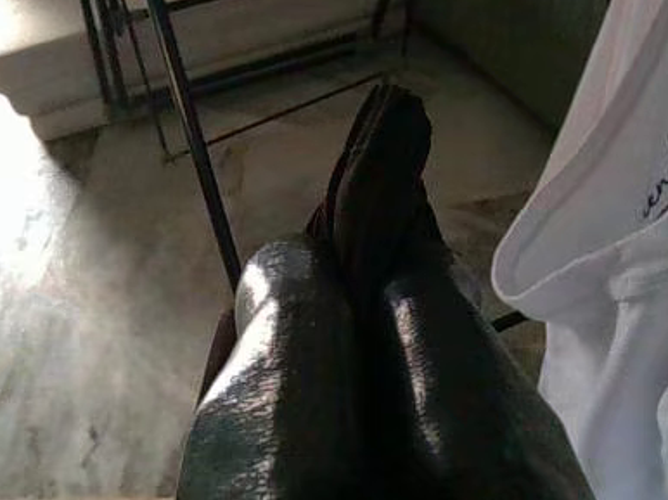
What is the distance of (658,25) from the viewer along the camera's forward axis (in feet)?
0.957

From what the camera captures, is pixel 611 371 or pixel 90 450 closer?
pixel 611 371

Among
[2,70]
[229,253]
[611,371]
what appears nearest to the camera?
[611,371]

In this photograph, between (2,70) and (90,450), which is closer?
(90,450)

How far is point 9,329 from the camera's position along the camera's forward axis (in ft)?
3.143

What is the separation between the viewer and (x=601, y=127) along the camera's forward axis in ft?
1.040

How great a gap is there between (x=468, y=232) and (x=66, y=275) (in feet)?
1.934

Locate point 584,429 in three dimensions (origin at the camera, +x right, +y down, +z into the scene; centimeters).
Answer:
(11.1, 8.1, 32.0)

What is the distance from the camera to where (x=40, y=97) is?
3.942 ft

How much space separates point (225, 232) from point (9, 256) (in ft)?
1.709

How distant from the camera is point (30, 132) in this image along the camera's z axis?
128.9 centimetres

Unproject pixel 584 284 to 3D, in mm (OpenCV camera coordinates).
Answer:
(107, 15, 306)

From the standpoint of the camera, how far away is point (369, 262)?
77 mm

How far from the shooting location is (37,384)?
0.894 m

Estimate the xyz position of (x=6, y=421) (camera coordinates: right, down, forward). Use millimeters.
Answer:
(-408, 213, 860)

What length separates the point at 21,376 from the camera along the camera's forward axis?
2.969ft

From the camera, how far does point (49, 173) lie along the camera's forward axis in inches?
47.20

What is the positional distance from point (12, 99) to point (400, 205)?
1265mm

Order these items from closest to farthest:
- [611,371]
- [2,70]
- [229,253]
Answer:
[611,371] → [229,253] → [2,70]

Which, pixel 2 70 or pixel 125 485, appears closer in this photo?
pixel 125 485

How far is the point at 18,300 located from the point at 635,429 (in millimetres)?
905

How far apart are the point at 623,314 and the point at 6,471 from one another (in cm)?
76.3
